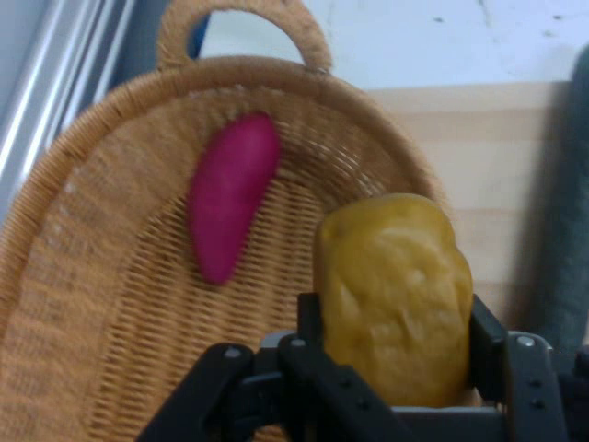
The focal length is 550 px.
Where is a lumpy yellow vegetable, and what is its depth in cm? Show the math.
Location: (393, 280)
Endpoints: (321, 300), (471, 300)
Span in the image = 471 - 321 = 150 px
True span: about 4.2 cm
Distance from the camera = focal length * true span / span in the image = 550 * 4.2 / 150 = 15.4 cm
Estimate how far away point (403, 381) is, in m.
0.147
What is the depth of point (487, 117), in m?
0.381
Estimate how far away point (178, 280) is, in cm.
38.5
